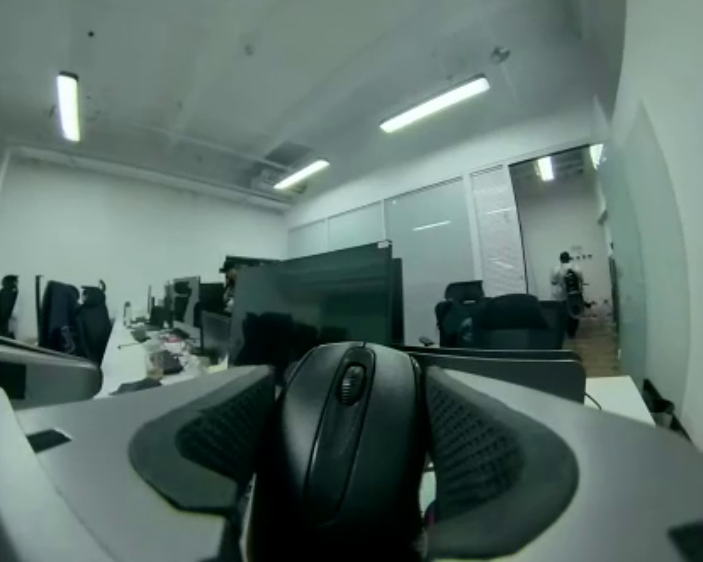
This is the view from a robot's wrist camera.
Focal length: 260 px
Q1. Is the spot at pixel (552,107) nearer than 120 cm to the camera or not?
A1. no

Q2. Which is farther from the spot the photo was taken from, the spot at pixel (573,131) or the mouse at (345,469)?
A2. I'd go with the spot at pixel (573,131).

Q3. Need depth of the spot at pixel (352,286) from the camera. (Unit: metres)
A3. Looks like 0.564 m.

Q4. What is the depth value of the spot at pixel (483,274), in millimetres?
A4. It's about 2964 mm away.

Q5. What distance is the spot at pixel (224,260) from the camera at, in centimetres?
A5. Roughly 494.7 cm.

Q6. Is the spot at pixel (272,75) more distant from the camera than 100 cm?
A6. yes

